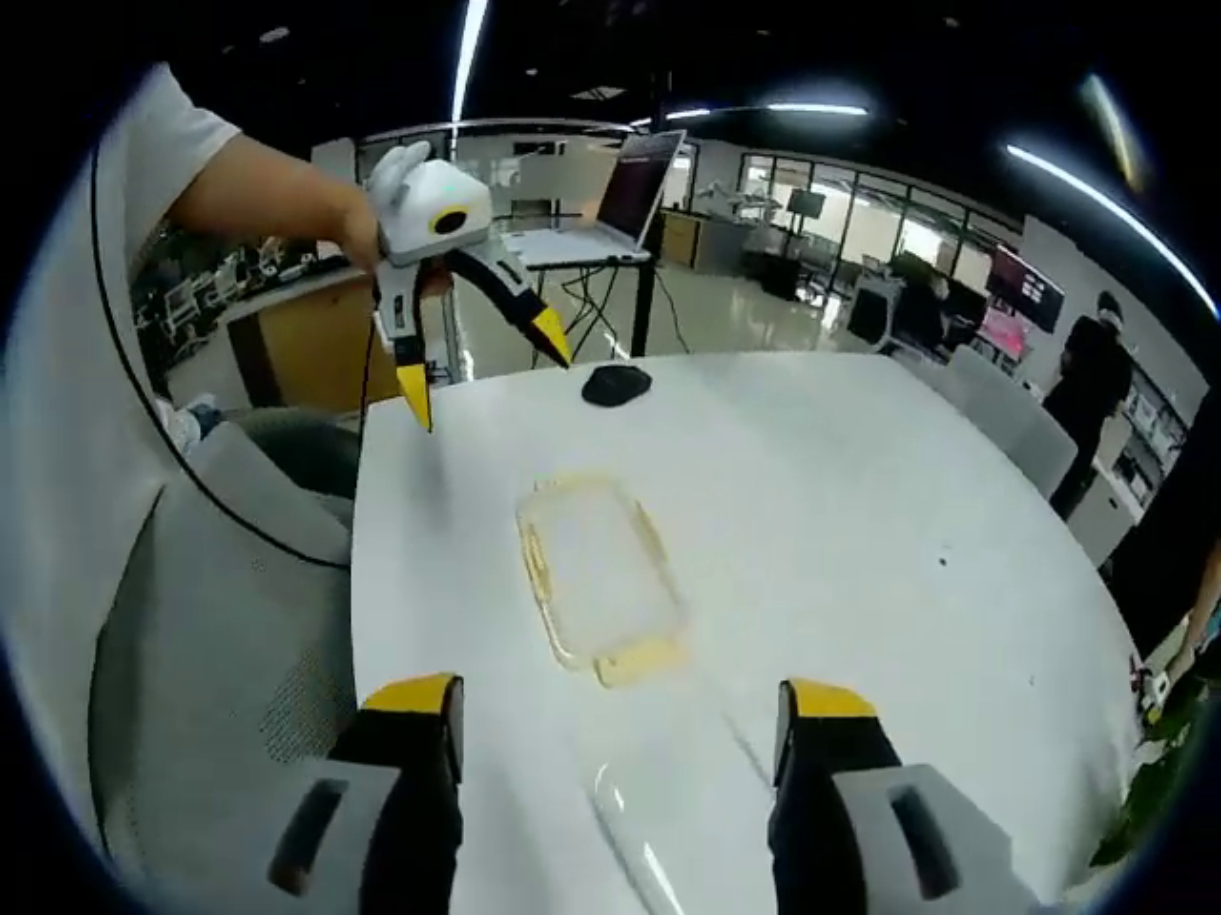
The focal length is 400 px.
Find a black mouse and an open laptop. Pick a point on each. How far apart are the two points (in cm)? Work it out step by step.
Black mouse: at (615, 384), depth ≈ 51.9 cm
Open laptop: at (620, 210), depth ≈ 66.0 cm
Difference across the image ≈ 41.3 cm
Depth difference = 66.0 - 51.9 = 14.1 cm
Distance = √(difference across the image² + depth difference²) = √(41.3² + 14.1²) = 43.6 cm
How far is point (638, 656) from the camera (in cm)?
27.4
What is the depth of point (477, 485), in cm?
38.7
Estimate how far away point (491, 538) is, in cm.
34.2
